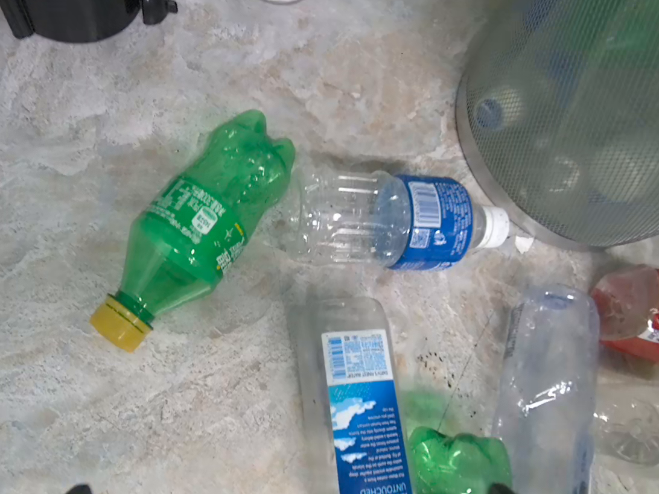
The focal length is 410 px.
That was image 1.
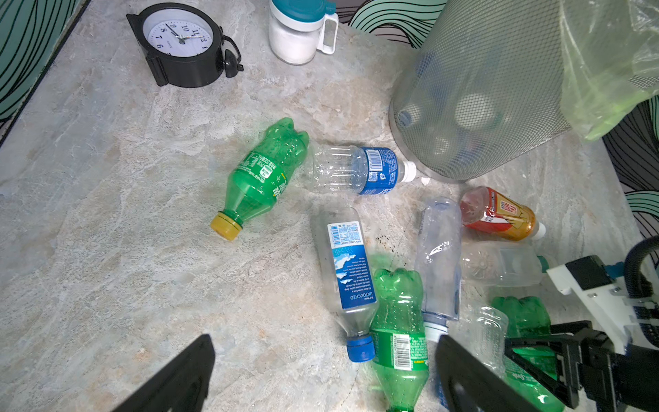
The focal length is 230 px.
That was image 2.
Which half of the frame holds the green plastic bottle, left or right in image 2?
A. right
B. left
A. right
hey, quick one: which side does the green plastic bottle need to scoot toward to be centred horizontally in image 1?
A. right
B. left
A. right
